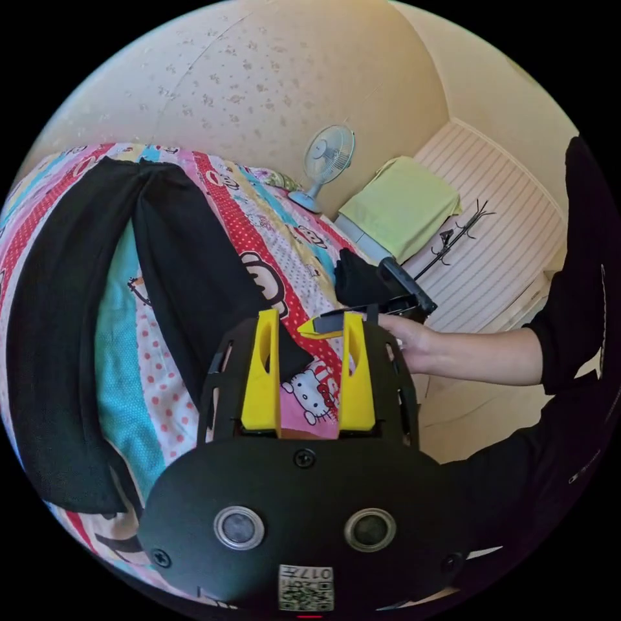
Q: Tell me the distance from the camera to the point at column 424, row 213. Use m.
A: 1.45 m
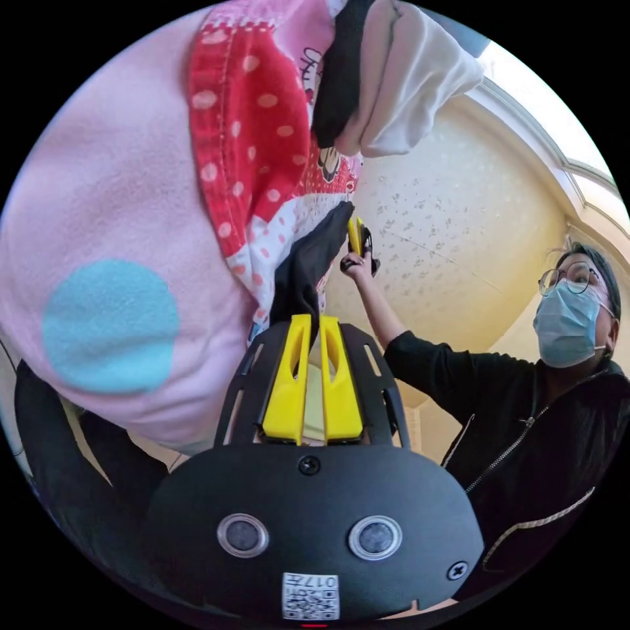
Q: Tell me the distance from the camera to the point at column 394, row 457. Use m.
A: 0.05 m
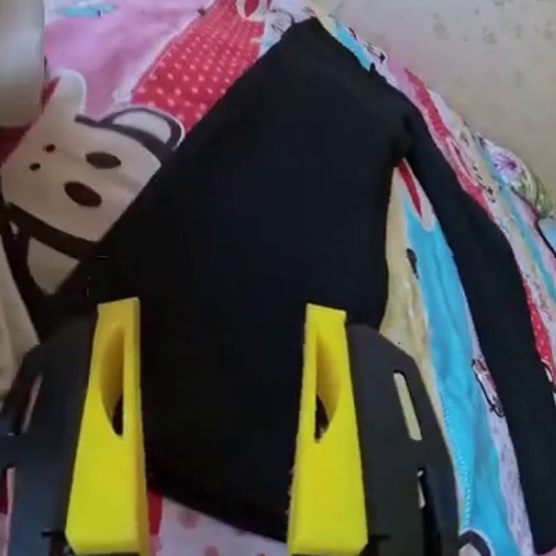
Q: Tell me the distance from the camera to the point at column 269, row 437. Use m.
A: 0.20 m
